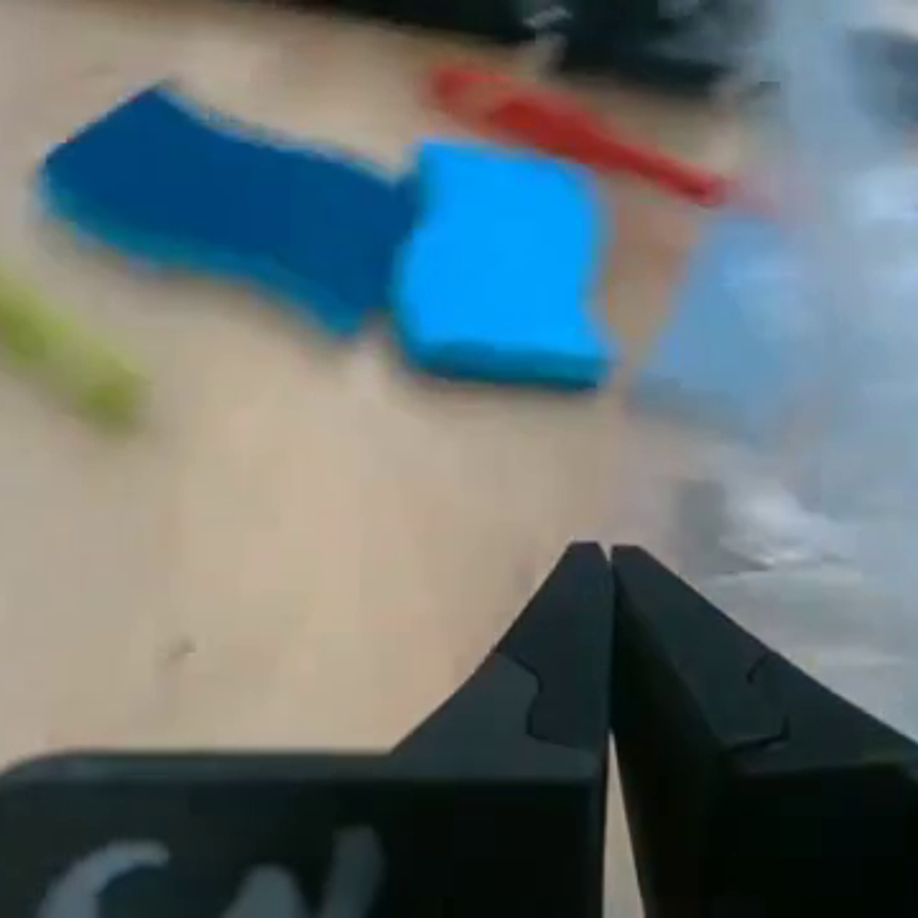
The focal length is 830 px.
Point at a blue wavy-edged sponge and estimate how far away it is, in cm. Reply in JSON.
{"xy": [197, 192], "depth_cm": 27.5}
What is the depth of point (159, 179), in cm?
27.3
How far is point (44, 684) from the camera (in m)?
0.181
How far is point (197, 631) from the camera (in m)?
0.198
